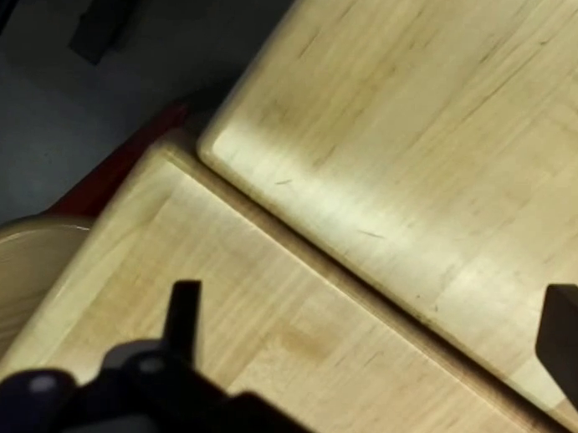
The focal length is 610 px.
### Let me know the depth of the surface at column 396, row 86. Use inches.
About 9.9 in

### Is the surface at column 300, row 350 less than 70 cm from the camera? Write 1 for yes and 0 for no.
1

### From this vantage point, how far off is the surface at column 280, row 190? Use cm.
About 26.8 cm

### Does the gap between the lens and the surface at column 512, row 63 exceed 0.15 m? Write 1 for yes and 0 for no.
1

